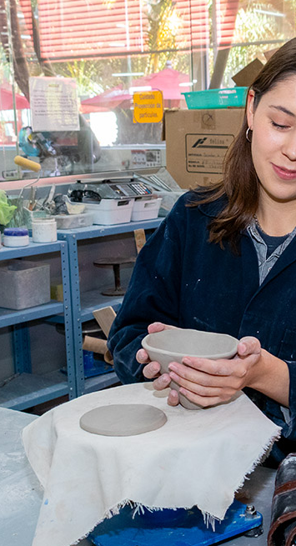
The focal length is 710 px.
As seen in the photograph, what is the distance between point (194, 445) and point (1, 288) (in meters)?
2.53

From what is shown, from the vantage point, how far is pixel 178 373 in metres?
0.98

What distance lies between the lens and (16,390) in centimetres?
339

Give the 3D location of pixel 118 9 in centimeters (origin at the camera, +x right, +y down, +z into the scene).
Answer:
(-19, -170, 460)

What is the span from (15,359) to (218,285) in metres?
2.48

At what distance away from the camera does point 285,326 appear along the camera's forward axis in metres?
1.32

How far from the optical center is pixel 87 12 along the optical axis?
4468 mm

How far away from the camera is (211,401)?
0.98 metres

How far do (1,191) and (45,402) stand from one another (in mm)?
1107

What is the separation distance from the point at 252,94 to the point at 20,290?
6.64 feet

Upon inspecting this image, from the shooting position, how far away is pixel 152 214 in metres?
3.75

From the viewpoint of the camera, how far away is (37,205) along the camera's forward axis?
134 inches

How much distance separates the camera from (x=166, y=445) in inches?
33.6

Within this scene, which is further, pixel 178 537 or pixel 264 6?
pixel 264 6

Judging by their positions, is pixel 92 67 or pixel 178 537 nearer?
pixel 178 537

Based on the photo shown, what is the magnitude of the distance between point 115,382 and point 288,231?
7.71ft

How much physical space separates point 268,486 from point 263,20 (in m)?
4.89

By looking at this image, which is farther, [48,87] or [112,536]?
[48,87]

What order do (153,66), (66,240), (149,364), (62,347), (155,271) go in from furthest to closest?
(153,66), (62,347), (66,240), (155,271), (149,364)

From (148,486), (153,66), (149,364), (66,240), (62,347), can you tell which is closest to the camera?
(148,486)

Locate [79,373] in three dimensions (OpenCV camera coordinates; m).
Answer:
(-0.32, 0.48, 3.36)

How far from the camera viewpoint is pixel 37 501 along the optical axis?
1.10 metres

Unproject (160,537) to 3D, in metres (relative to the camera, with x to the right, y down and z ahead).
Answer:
(0.02, 0.35, 0.93)
